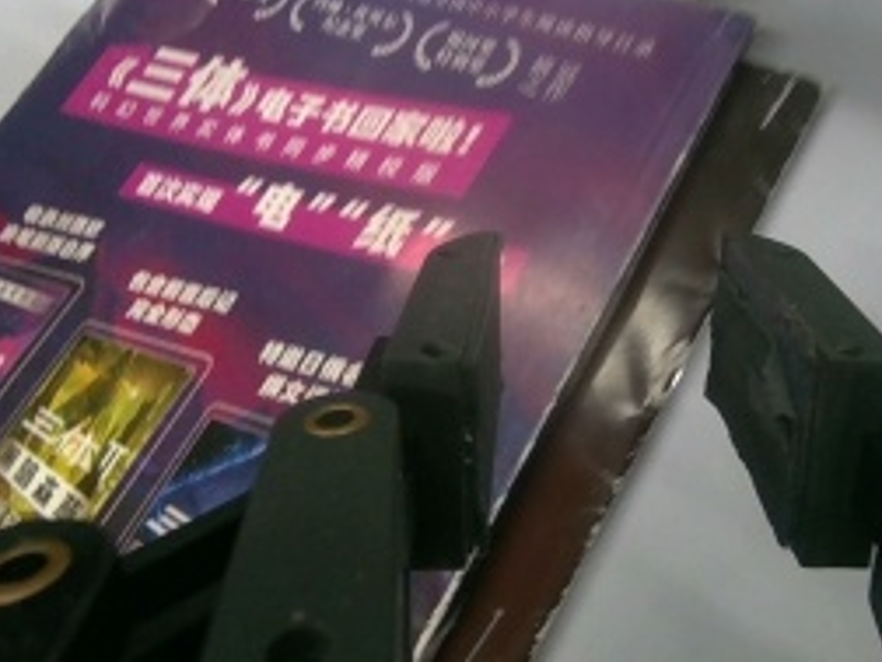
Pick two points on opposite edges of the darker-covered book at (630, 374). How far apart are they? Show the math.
Physical span ≈ 1.7 cm
Opposite edges: (593, 355), (674, 398)
Apparent span = √((674 − 593)² + (398 − 355)²) = 92 px
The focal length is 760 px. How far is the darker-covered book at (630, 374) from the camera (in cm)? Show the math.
Depth = focal length × physical span / apparent span = 760 × 1.7 / 92 = 14.0 cm
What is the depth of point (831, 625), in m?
0.123
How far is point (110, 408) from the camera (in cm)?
16.7
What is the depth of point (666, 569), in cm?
13.3
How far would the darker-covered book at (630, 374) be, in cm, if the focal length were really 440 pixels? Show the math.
Depth = focal length × physical span / apparent span = 440 × 1.7 / 92 = 8.1 cm
